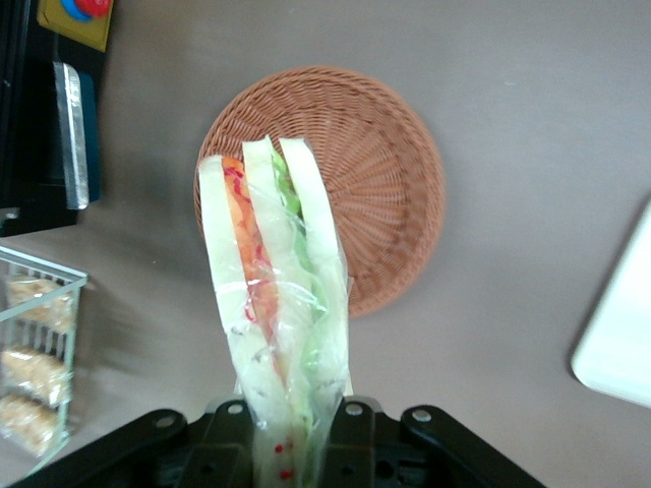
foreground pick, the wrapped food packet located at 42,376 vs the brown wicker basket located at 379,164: the brown wicker basket
